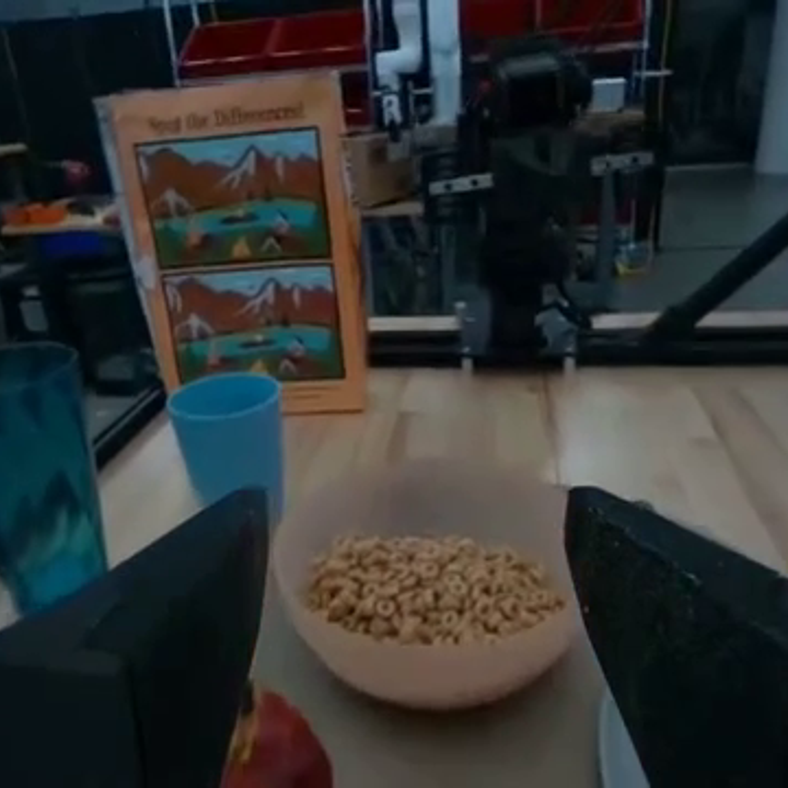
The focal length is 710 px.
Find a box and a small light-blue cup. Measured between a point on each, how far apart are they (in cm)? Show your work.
Box: pixel (241, 215), depth ≈ 65.9 cm
Small light-blue cup: pixel (241, 423), depth ≈ 47.2 cm
Offset across the image ≈ 19.0 cm
Depth offset = 65.9 − 47.2 = 18.7 cm
Total distance = √(offset across the image² + depth offset²) = √(19.0² + 18.7²) = 26.7 cm
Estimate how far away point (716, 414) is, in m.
0.650
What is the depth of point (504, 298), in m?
0.762
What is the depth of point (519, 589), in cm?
37.9
